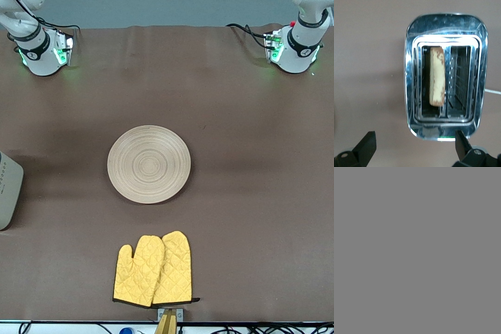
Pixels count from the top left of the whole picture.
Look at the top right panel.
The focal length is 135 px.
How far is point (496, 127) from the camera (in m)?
0.47
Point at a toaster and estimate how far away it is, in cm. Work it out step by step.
Position in the image: (413, 87)
Edge pixels: (443, 140), (446, 13)
Apparent span = sqrt((446 - 443)^2 + (140 - 13)^2) = 127 px
Physical span ≈ 24.4 cm
Depth = focal length * physical span / apparent span = 135 * 24.4 / 127 = 25.9 cm
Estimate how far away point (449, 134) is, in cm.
27.4
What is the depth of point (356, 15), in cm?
40.2
